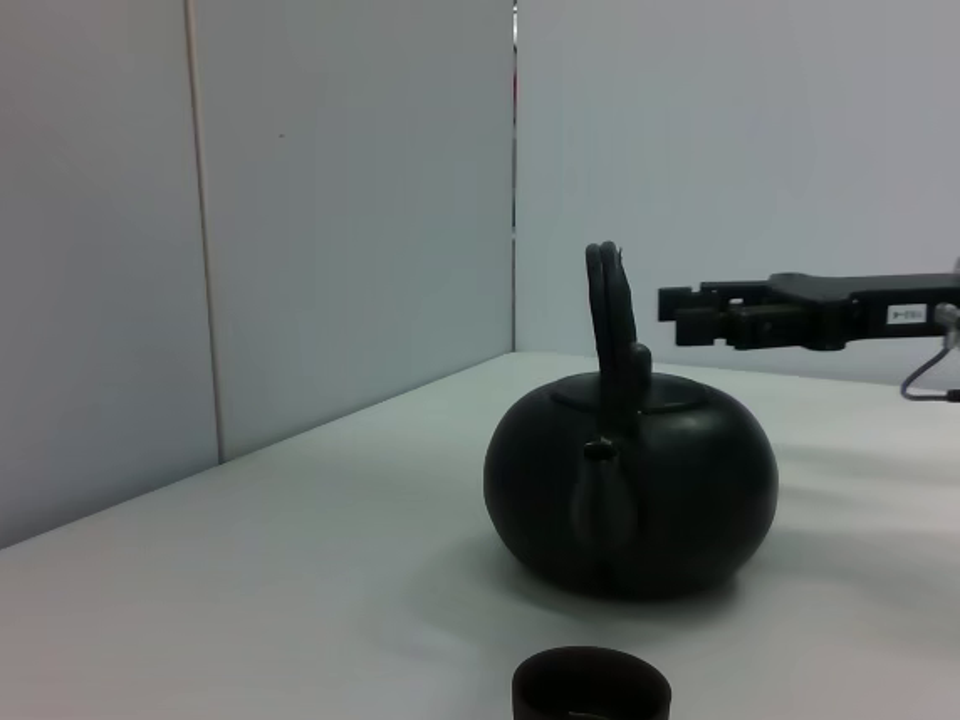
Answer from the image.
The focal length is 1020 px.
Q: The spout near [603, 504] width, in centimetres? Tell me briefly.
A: The span of the spout near [603, 504] from edge to edge is 2.5 centimetres.
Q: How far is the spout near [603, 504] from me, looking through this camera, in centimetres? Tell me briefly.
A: The spout near [603, 504] sits 41.2 centimetres from the camera.
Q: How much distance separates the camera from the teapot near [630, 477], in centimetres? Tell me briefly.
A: Along the camera's viewing axis, the teapot near [630, 477] is 42.3 centimetres out.
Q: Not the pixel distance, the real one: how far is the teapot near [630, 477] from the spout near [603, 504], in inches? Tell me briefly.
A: Taking depth into account, the teapot near [630, 477] and the spout near [603, 504] are 0.8 inches apart.
